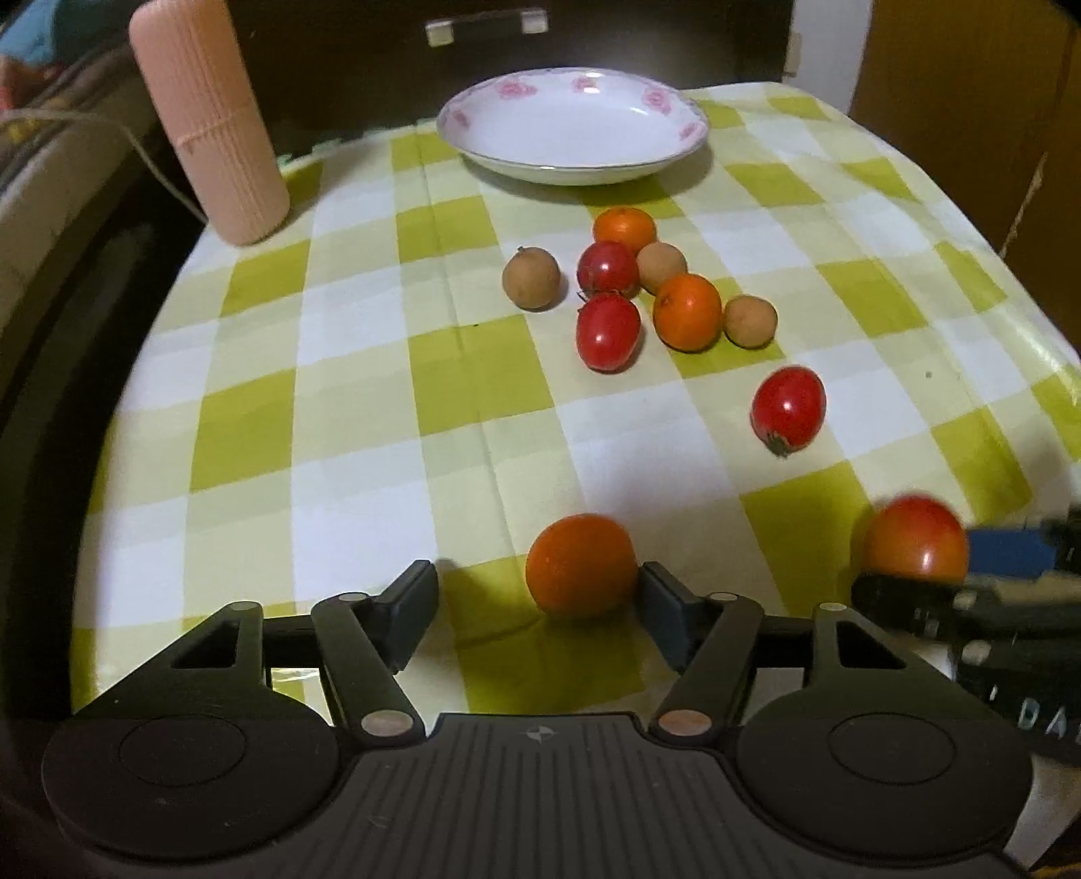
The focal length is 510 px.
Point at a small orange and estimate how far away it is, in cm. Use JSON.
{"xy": [582, 565], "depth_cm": 14.4}
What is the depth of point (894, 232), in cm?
25.6
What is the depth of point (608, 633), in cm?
15.9
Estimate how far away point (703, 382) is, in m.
0.211
